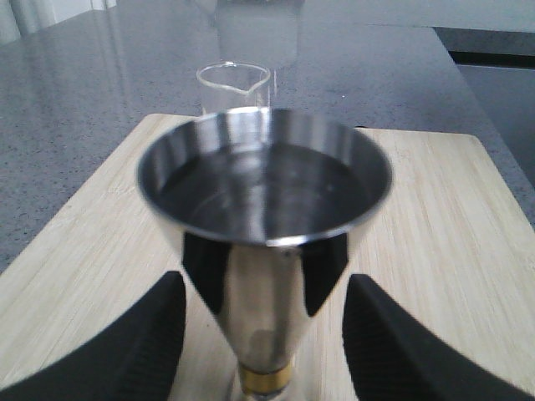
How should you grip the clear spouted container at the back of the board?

Gently, as glass can break.

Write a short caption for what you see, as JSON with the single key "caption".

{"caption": "A shiny metal jigger between two dark gripper fingers, with a glass beaker behind it"}

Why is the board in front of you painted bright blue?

It isn't blue; it's pale wood.

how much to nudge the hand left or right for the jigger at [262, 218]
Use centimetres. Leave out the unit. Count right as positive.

-0.1

